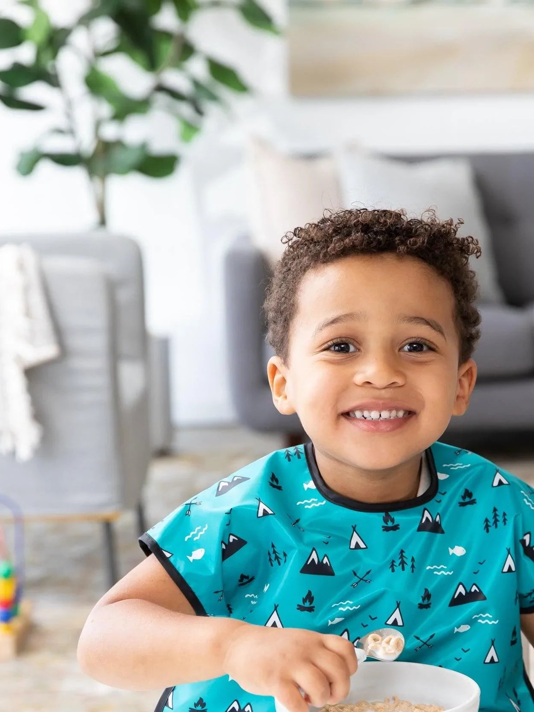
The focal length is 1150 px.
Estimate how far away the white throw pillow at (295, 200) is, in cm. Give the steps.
Edge pixels: (273, 147), (273, 264)
Physical size ~ 33.0 cm
Size in pixels = 264 - 147 = 117 px
Depth = focal length * physical size / size in pixels = 1150 * 33.0 / 117 = 324.4 cm
